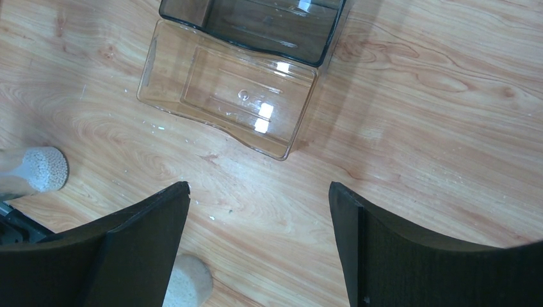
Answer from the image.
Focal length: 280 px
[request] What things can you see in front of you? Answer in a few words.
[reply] Two clear plastic bins, whitish rounded objects, wooden surface, black gripper fingers
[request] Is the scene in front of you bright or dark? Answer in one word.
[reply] Bright
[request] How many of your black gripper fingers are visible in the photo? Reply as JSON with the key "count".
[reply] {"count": 2}
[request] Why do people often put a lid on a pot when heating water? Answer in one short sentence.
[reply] A lid keeps the heat in so the water boils faster.
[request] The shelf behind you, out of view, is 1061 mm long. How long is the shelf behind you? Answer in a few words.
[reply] 1061 mm
[request] Find the depth of pixel (38, 112). Measure in cm. Reply in plain English.
[reply] 39.2cm or so.
